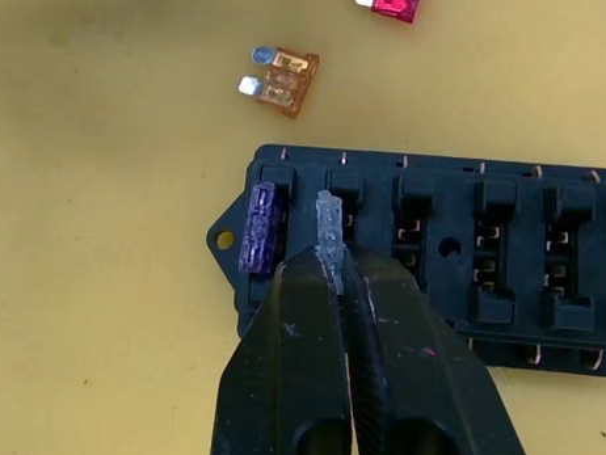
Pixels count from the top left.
What's the range from the camera to the surface at (234, 302)? Measure in centimeters. A rough figure will do. Answer: 13 centimetres
What is the true 3D distance from the black fuse box at (482, 260) to the grey fuse at (328, 231)? Measure in centimeters. A rough figure will do. Answer: 4 centimetres
Using depth, how far is the surface at (386, 316) from the purple fuse at (259, 231)? Measure in centimeters. A rough figure will do. Answer: 6 centimetres
